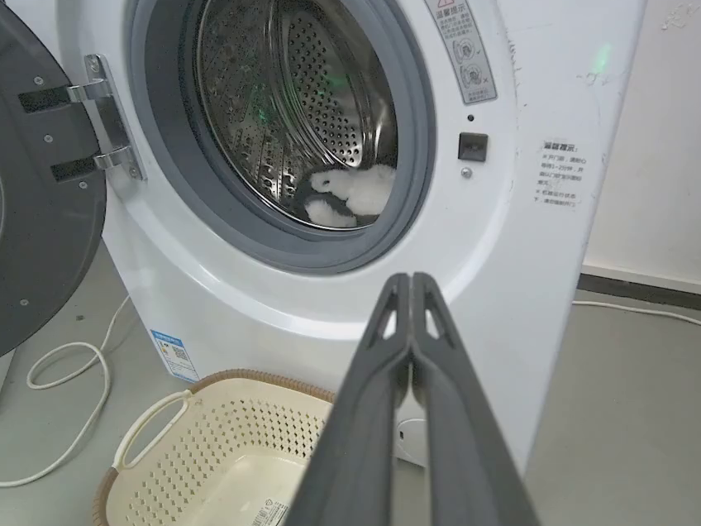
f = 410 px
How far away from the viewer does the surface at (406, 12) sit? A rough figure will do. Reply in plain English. Looks like 286 millimeters.
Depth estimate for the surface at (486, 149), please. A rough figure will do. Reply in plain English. The camera is 307 millimeters from the surface at (486, 149).
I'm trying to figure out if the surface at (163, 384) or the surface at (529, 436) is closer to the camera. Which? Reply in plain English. The surface at (529, 436), by the look of it.
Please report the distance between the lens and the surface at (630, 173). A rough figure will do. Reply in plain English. Around 705 millimeters.
